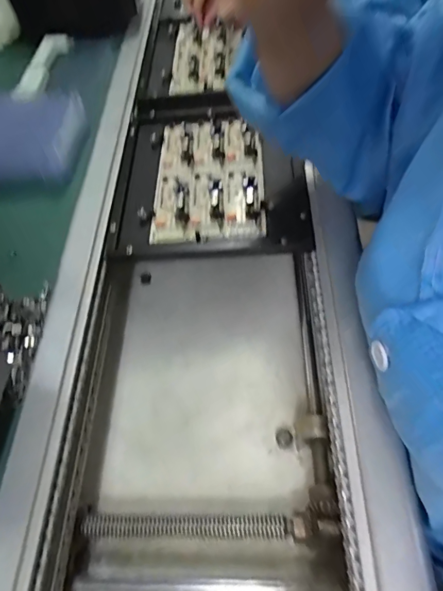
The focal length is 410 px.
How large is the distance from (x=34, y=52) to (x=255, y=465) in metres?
0.767

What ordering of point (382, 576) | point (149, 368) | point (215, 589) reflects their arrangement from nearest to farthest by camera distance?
1. point (382, 576)
2. point (215, 589)
3. point (149, 368)

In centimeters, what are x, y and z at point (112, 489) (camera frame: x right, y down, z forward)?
(-11.5, 20.5, 43.5)

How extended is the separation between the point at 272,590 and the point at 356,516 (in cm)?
11.3

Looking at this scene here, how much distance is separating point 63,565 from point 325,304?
33.0cm

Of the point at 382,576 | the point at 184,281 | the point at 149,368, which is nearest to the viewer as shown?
the point at 382,576

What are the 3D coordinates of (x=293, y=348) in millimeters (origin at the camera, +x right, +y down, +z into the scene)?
(91, 66, 516)

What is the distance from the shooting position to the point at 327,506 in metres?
0.372

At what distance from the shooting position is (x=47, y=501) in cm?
34.2

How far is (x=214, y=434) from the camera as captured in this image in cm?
46.6

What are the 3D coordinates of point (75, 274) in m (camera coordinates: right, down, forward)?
(-0.162, -0.023, 0.456)

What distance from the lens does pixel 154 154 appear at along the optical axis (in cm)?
57.0

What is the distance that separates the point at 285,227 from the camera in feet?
1.514

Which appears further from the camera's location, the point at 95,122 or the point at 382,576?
the point at 95,122

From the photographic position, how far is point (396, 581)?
11.20 inches

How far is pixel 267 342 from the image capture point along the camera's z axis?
0.534 meters

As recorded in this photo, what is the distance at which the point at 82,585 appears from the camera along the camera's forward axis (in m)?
0.369

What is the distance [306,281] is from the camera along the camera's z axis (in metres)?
0.485

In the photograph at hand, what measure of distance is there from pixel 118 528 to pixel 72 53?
0.780 m

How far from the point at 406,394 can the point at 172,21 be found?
80.8 centimetres

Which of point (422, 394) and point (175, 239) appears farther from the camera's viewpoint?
point (175, 239)

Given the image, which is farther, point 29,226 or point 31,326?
point 29,226

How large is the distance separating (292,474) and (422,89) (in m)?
0.373
